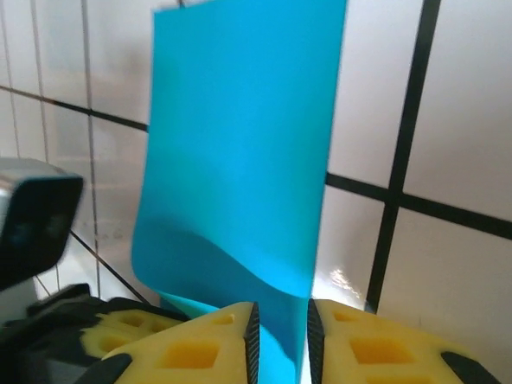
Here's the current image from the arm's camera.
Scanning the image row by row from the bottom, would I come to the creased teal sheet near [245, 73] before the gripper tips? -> no
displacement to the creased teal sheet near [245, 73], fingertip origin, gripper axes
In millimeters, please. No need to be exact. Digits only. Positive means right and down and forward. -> [-13, -56, 55]
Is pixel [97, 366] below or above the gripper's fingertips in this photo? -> below
